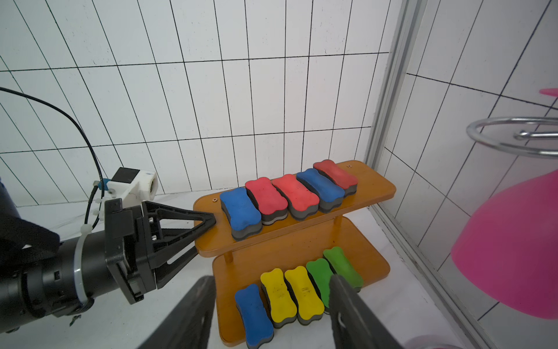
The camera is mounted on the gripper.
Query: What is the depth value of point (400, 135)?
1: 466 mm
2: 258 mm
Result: 1
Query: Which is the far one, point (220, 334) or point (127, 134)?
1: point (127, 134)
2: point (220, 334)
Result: 1
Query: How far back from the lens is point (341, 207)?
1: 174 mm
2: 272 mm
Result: 2
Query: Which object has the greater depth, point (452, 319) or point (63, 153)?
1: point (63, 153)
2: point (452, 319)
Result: 1
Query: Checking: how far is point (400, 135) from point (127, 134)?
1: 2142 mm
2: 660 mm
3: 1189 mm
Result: 2
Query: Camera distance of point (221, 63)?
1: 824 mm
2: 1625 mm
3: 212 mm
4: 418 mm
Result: 4
